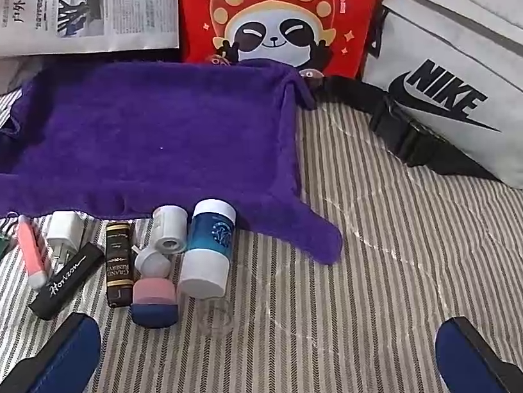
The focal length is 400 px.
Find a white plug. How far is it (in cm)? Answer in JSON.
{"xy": [65, 231], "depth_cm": 30.4}
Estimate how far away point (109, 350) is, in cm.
26.7
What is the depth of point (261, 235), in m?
0.343
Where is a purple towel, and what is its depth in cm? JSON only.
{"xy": [144, 140], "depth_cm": 40.9}
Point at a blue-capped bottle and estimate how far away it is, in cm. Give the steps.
Pixel: (207, 248)
Edges: (199, 299), (217, 199)
Apparent size = sqrt((217 - 199)^2 + (299 - 199)^2) = 102 px
Actual size: about 8.2 cm
Distance from the camera = focal length * actual size / apparent size = 400 * 8.2 / 102 = 32.2 cm
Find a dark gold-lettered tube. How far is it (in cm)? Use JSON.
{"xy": [118, 264], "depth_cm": 30.6}
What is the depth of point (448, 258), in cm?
33.9
